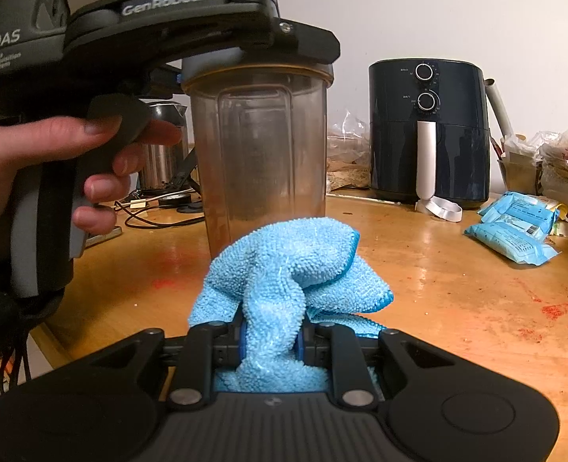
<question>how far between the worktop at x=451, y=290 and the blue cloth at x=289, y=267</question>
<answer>182 mm</answer>
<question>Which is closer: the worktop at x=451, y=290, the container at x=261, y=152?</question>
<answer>The container</answer>
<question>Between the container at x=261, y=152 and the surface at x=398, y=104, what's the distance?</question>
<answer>446 mm</answer>
